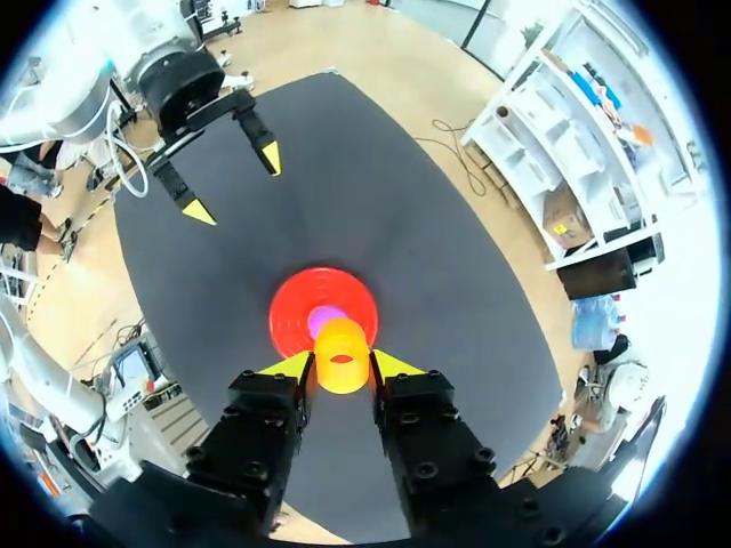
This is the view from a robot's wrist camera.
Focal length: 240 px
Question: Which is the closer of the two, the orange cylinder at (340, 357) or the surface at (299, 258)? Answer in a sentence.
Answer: Of the orange cylinder at (340, 357) and the surface at (299, 258), the lower depth value goes to the orange cylinder at (340, 357).

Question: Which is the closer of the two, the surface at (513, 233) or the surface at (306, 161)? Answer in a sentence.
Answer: Of the surface at (513, 233) and the surface at (306, 161), the lower depth value goes to the surface at (306, 161).

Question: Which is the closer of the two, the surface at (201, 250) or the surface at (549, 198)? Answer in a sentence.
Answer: Of the surface at (201, 250) and the surface at (549, 198), the lower depth value goes to the surface at (201, 250).

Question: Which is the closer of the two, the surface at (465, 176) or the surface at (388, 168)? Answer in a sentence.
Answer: Of the surface at (465, 176) and the surface at (388, 168), the lower depth value goes to the surface at (388, 168).

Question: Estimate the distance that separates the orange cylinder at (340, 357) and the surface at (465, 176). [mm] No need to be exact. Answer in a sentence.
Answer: The surface at (465, 176) lies at a distance from the orange cylinder at (340, 357) of about 1572 millimeters.

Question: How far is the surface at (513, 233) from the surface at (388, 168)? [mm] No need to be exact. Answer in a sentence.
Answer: The distance of the surface at (513, 233) from the surface at (388, 168) is about 1306 millimeters.

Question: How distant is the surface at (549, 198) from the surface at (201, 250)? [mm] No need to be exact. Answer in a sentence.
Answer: Measured in 3D, the distance from the surface at (201, 250) to the surface at (549, 198) is 1848 millimeters.

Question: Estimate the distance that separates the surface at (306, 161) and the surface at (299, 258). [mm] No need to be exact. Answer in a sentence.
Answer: The surface at (306, 161) and the surface at (299, 258) sit about 194 millimeters from each other.

